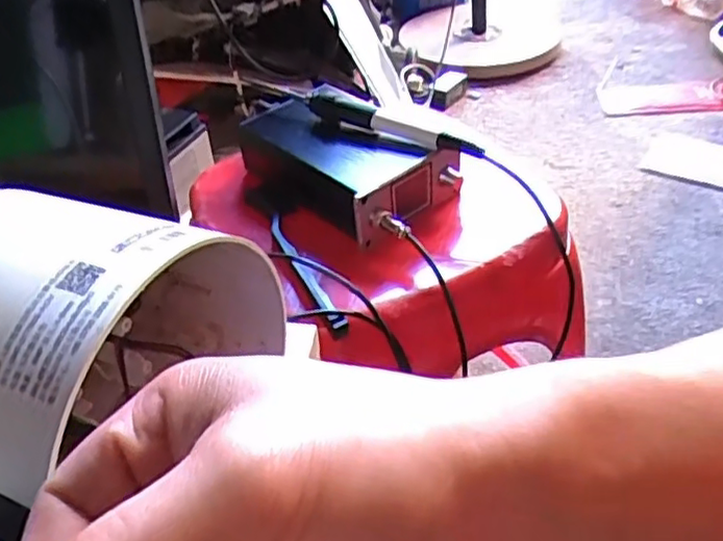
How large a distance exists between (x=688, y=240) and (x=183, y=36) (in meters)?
0.92

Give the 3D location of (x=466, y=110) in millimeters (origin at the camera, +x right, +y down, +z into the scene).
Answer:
(241, -368, 1582)

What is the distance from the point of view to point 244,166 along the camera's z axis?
1.927 ft

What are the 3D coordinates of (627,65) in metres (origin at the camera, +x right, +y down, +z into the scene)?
(0.602, -0.465, 1.555)

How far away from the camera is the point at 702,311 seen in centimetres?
99.1

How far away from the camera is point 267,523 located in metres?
0.14

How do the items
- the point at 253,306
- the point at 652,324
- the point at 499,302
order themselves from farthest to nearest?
the point at 652,324 > the point at 499,302 > the point at 253,306

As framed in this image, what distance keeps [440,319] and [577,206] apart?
32.06 inches

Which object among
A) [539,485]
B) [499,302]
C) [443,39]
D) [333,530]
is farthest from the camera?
[443,39]

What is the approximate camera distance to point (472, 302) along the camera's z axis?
0.47m

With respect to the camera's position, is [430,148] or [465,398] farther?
[430,148]

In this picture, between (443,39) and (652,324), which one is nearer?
(652,324)

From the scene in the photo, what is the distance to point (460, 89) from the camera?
1568 mm

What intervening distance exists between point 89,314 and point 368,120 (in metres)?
0.35

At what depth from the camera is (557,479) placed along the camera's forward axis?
17.8 cm

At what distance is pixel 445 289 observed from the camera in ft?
1.50

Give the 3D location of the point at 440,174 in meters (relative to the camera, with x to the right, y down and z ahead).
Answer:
(0.059, -0.072, 0.513)

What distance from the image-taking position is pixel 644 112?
139.3cm

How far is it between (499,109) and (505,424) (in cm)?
144.7

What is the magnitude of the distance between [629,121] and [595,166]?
16.9cm

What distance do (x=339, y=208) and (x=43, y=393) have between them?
12.47 inches

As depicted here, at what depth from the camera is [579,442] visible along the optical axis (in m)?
0.18

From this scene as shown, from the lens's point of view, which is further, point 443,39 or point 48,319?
point 443,39
